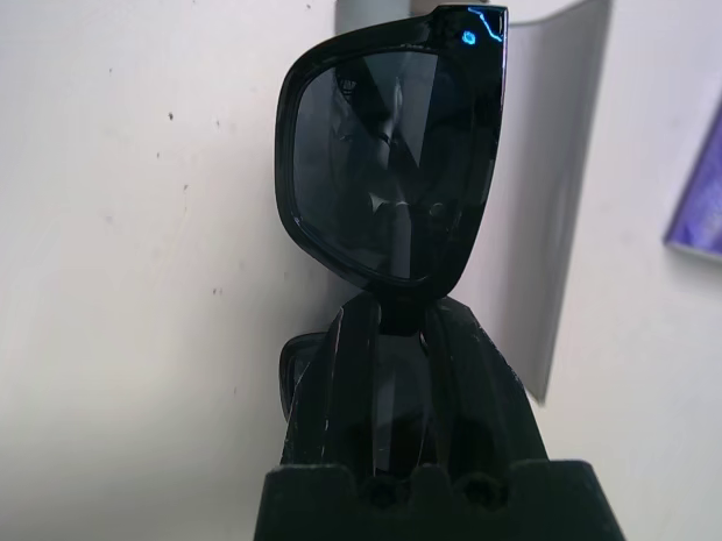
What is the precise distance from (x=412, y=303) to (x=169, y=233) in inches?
4.24

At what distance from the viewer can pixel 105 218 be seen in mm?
167

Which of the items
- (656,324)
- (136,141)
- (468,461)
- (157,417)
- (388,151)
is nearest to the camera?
(468,461)

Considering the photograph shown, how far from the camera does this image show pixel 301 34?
0.17 metres

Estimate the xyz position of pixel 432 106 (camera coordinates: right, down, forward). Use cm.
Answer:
(1.5, -3.4, 9.5)

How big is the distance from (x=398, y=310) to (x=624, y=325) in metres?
0.20

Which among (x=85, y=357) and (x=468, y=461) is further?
(x=85, y=357)

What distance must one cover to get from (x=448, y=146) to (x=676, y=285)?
230 millimetres

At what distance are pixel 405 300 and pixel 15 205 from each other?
0.14 metres

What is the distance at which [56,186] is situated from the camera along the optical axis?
0.16 meters

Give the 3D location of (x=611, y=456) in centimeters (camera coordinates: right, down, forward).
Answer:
(15.4, 11.5, 28.3)

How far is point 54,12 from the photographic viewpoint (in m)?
0.15

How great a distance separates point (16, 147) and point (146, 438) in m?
0.12

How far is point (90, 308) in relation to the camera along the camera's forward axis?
0.572 feet

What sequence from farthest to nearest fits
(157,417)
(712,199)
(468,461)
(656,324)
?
(656,324) → (712,199) → (157,417) → (468,461)

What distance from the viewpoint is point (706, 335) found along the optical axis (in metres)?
0.28

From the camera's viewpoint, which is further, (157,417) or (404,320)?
(157,417)

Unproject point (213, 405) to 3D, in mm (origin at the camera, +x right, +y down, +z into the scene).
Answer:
(-65, 59, 200)

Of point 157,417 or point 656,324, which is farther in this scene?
point 656,324

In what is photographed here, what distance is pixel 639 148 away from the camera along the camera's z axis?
0.23 meters

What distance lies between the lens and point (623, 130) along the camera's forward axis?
0.22 meters

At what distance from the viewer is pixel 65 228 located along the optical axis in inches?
6.48
